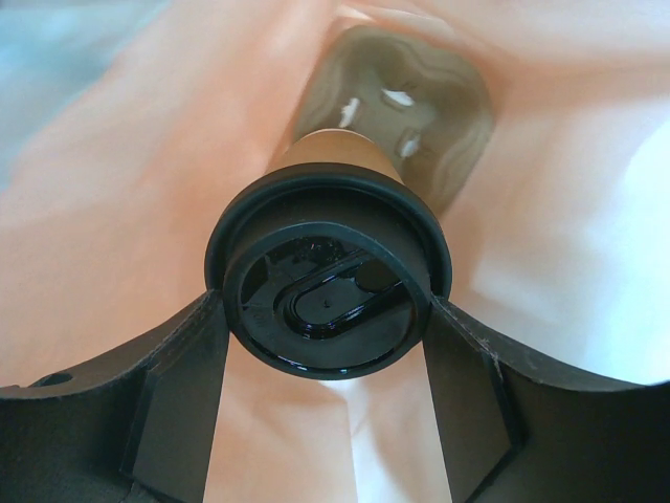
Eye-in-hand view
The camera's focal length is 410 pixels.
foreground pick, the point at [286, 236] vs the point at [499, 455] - The point at [499, 455]
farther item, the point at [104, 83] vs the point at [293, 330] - The point at [104, 83]
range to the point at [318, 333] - 14.6 cm
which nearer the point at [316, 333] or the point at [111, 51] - The point at [316, 333]
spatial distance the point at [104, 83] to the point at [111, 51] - 1.7 cm
